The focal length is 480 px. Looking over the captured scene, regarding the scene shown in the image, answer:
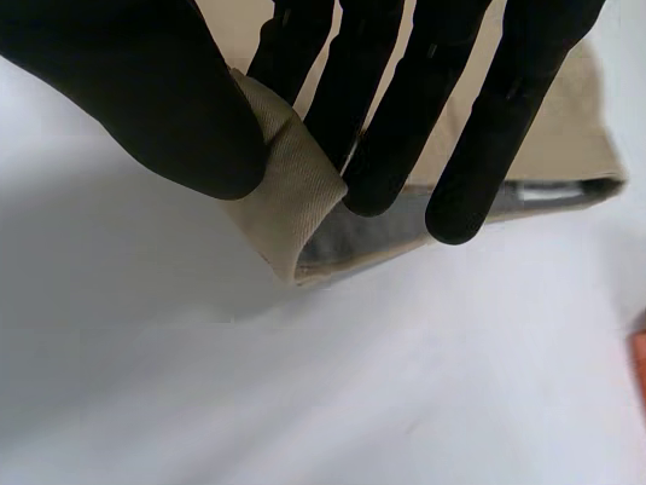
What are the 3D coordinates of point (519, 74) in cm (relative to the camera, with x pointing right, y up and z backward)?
(4.7, 4.0, -11.4)

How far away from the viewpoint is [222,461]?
0.180 meters

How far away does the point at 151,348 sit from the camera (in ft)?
0.574

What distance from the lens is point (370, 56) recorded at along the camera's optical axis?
0.131 metres

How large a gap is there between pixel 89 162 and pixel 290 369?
0.380ft

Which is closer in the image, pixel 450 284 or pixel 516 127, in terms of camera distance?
pixel 516 127

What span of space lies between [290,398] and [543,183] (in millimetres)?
240

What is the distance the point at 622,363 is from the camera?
339mm

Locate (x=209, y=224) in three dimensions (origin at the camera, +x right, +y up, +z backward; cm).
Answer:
(-4.8, 0.8, -19.8)

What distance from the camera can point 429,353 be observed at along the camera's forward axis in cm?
24.7

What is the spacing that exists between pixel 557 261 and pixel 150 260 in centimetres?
26.8

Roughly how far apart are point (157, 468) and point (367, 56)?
153mm

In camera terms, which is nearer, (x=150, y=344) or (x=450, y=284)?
(x=150, y=344)

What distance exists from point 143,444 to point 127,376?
0.024 m

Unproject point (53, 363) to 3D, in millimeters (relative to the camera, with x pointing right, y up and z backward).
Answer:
(-91, -41, -157)

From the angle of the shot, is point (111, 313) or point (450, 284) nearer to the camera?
point (111, 313)

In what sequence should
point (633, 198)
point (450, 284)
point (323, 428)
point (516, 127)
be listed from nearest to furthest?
1. point (516, 127)
2. point (323, 428)
3. point (450, 284)
4. point (633, 198)

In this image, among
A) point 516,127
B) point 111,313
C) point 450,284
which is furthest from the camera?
point 450,284

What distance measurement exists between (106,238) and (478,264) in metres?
0.204

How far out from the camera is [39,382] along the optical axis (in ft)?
0.505

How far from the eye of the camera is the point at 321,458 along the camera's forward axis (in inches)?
7.95

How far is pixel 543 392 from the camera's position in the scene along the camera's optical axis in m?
0.288

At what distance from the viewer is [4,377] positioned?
5.87 inches
